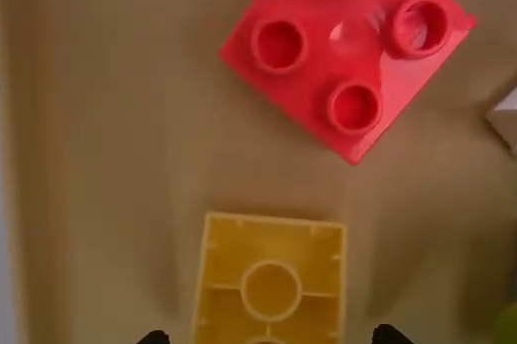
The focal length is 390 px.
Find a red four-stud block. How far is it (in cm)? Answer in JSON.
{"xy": [346, 51], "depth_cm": 6.9}
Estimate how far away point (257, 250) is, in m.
0.092
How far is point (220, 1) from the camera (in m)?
0.085
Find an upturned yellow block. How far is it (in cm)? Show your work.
Location: (270, 340)
Opposite edges: (194, 328), (341, 333)
Apparent span = sqrt((341 - 194)^2 + (333 - 328)^2) = 147 px
Real span ≈ 3.2 cm
Depth = focal length * real span / apparent span = 390 * 3.2 / 147 = 8.5 cm
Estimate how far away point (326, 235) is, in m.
0.092
